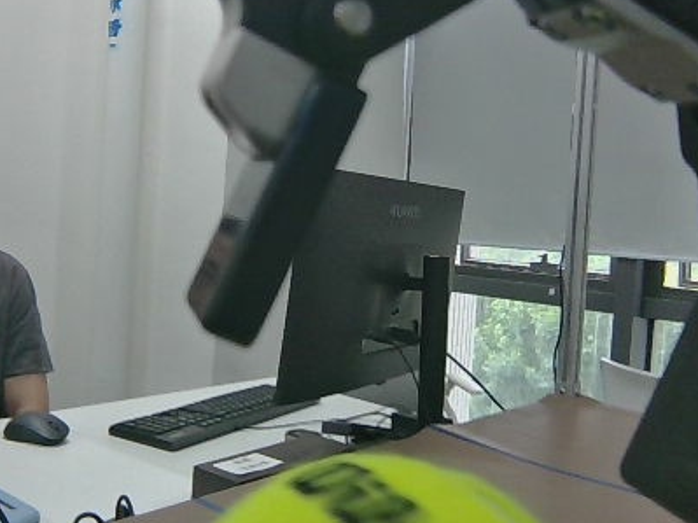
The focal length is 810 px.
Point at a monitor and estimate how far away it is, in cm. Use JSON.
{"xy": [359, 326], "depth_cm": 118.8}
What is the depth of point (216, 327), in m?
0.118
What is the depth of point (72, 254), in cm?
260.8
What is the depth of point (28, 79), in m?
2.471
